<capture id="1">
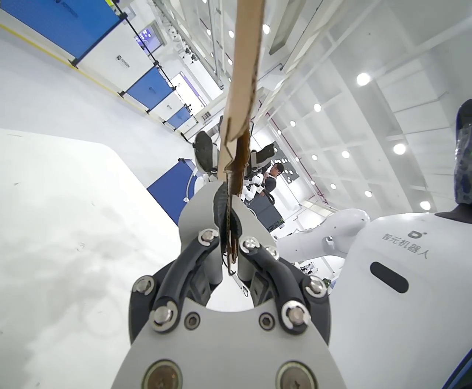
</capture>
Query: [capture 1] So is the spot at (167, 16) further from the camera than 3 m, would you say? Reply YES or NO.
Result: YES.
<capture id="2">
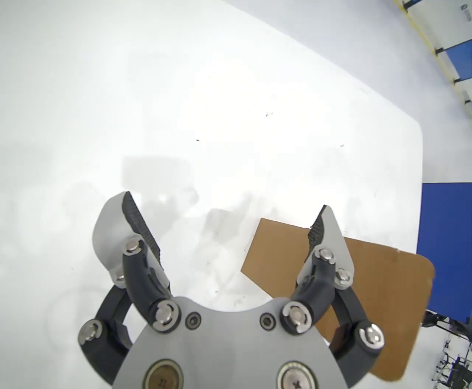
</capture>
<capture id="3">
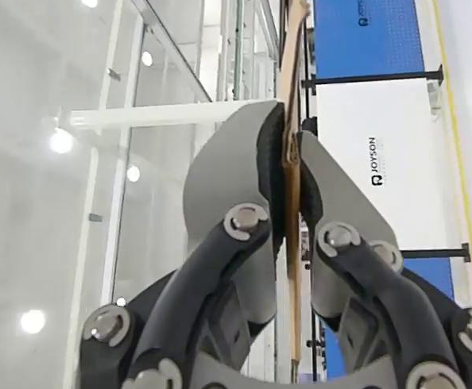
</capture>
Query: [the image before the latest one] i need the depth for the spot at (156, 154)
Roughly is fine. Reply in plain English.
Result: I'd estimate 0.2 m.
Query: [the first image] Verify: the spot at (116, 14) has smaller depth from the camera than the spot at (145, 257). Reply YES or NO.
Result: NO.
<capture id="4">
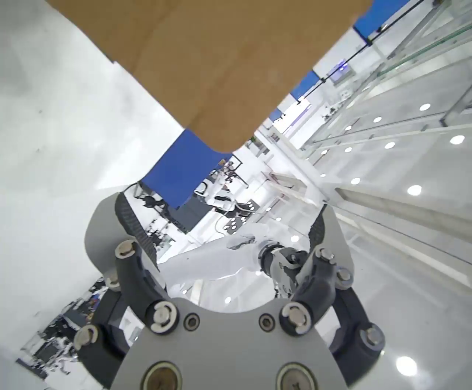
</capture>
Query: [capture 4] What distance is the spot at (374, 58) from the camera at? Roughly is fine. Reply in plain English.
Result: Maybe 5.6 m.
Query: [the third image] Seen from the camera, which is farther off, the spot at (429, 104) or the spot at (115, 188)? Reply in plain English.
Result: My answer is the spot at (115, 188).
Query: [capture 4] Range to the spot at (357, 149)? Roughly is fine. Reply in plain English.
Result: The depth is 6.3 m.
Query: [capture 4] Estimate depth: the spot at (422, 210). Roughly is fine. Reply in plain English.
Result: Looks like 3.7 m.
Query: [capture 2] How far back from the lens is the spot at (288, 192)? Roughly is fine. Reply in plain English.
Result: It's roughly 0.3 m from the lens.
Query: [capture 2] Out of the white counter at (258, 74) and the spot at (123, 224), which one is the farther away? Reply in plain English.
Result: Farther: the white counter at (258, 74)
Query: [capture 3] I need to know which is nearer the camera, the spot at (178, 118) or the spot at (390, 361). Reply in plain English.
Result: The spot at (390, 361).
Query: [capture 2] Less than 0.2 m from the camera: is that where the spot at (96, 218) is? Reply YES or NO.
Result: YES.
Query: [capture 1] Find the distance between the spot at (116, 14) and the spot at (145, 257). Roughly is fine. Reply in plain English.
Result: ~3.6 m
